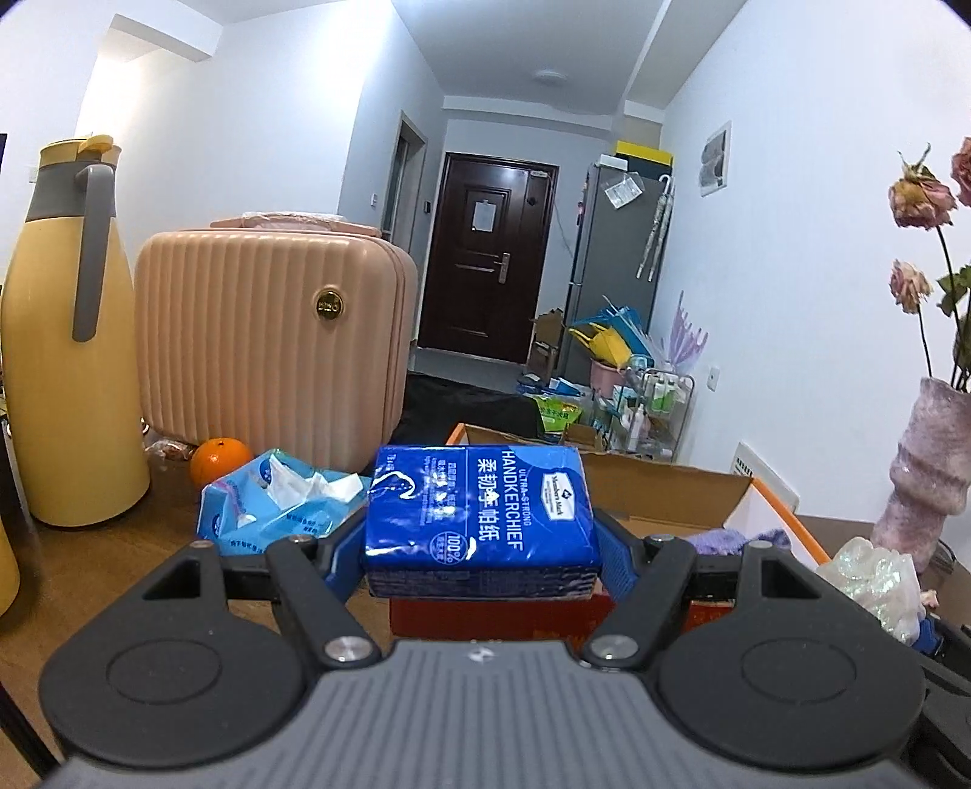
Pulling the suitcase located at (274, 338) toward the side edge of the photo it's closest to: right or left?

left

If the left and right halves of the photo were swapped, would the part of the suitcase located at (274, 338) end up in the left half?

no

